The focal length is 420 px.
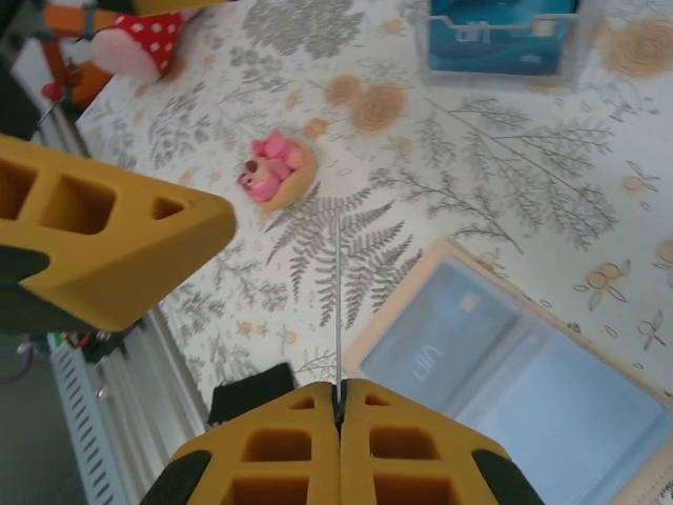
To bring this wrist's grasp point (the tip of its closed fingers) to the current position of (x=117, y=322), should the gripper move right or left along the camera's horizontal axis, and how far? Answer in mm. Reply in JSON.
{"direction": "left", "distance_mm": 51}

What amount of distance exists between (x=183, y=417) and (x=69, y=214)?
11.43 inches

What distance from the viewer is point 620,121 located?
0.792 ft

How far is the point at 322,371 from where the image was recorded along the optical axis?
0.282 m

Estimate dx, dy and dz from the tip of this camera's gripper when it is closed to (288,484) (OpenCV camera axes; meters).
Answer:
(-0.007, -0.002, -0.036)

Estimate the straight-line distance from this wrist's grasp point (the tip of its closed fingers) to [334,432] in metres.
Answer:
0.025

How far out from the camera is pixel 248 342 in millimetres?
317

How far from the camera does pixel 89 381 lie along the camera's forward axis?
0.384 meters

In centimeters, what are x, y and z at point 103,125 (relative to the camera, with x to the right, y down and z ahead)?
(-29.3, -15.8, 51.5)

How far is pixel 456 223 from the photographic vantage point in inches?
10.60

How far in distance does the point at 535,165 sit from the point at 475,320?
0.104 metres

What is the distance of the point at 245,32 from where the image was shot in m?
0.436

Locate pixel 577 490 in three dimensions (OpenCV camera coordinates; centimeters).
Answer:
(11.6, 11.5, 19.8)

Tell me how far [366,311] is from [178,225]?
209mm

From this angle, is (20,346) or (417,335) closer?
(417,335)

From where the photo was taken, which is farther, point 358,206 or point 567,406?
point 358,206

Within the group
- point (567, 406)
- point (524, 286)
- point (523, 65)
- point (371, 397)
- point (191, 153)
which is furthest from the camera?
point (191, 153)

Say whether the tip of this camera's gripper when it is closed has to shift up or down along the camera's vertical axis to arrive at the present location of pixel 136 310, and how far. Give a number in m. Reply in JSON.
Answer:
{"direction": "up", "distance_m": 0.021}

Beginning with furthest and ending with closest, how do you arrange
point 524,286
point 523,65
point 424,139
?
point 424,139
point 523,65
point 524,286

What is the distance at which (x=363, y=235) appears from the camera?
0.979ft

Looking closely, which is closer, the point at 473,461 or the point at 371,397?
the point at 473,461

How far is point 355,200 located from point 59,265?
25.1 cm

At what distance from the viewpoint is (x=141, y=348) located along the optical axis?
368mm

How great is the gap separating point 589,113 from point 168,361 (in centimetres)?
35.9

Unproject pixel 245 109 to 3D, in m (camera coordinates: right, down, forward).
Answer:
(-0.089, -0.136, 0.398)

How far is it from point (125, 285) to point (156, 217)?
1.5 centimetres

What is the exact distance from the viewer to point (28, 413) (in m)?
0.414
